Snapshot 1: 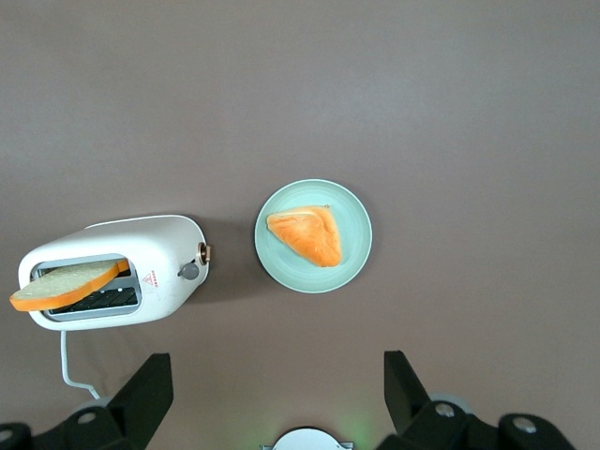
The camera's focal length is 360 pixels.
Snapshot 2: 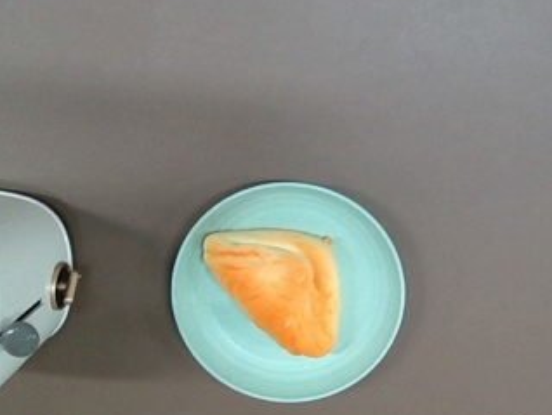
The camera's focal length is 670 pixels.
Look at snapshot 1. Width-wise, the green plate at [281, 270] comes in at twenty centimetres.
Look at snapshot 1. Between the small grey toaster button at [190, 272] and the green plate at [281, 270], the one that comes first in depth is the small grey toaster button.
